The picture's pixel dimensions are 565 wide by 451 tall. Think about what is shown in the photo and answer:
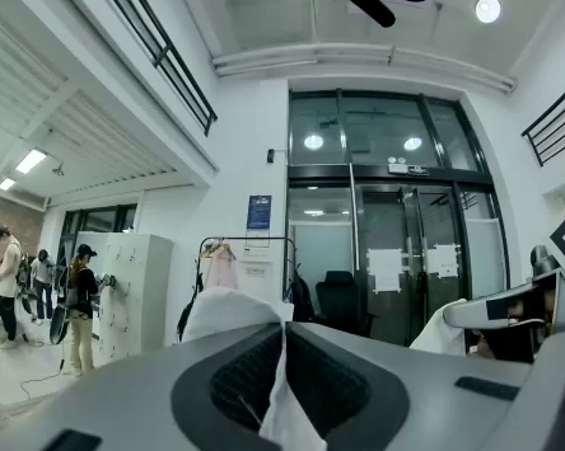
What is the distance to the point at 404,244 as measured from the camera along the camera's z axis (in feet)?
8.038

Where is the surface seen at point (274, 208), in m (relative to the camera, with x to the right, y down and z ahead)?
(-0.106, -0.211, 2.441)

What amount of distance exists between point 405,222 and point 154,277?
11.382 feet

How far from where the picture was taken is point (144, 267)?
6.556ft

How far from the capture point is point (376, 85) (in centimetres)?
312.7

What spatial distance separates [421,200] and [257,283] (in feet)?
8.741

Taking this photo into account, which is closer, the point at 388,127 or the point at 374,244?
the point at 374,244

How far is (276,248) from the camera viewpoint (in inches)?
90.61

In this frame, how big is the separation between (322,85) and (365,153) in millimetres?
1667

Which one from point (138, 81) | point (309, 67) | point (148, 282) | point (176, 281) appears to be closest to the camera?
point (138, 81)

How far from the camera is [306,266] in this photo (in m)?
2.575

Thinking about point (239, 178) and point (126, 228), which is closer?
point (239, 178)

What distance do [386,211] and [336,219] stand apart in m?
0.746

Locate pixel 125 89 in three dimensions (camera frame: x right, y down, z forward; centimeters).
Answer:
(-127.9, -111.7, 111.5)

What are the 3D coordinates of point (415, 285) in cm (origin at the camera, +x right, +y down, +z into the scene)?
(180.1, 80.9, 225.2)

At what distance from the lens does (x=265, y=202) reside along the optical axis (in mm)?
2480

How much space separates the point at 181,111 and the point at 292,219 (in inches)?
78.10

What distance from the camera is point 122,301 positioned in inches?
75.70

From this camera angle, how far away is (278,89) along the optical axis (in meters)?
3.077

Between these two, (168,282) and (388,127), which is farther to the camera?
(388,127)

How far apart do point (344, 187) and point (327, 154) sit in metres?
0.694

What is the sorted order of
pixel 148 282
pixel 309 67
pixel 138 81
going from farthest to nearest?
pixel 309 67, pixel 148 282, pixel 138 81

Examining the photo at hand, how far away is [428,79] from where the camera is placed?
109.85 inches
